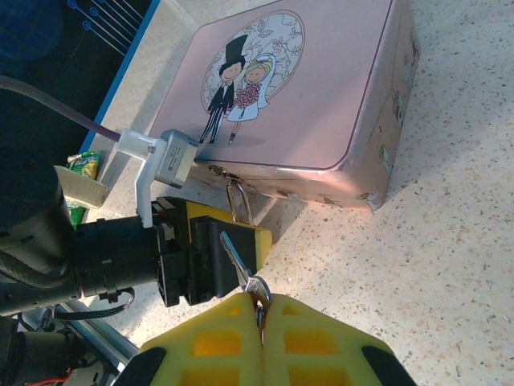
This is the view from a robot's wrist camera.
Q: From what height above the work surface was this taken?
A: The camera is at 25.6 centimeters.
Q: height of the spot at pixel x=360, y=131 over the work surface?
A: Its height is 8.3 centimeters.
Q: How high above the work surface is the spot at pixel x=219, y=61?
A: It's 8.6 centimeters up.
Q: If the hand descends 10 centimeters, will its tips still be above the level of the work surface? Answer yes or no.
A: yes
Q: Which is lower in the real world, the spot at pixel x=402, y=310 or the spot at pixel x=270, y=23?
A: The spot at pixel x=402, y=310 is lower.
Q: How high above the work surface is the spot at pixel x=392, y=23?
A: Its height is 8.3 centimeters.
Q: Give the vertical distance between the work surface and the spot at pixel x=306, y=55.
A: It's 8.6 centimeters up.
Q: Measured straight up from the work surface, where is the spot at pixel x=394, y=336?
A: It's 0.0 centimeters up.
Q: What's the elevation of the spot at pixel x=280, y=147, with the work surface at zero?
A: It's 8.6 centimeters up.
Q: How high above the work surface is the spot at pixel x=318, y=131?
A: It's 8.6 centimeters up.
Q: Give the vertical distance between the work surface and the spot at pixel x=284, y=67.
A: It's 8.6 centimeters up.
